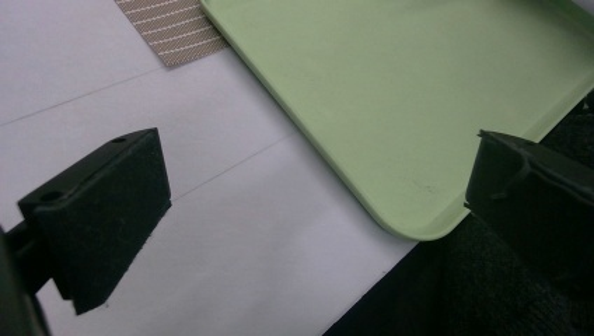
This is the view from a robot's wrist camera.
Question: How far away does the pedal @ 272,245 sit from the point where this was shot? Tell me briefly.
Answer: I can't tell, because I don't see any pedal.

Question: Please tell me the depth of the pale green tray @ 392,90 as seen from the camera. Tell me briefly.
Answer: Somewhere near 24.4 cm.

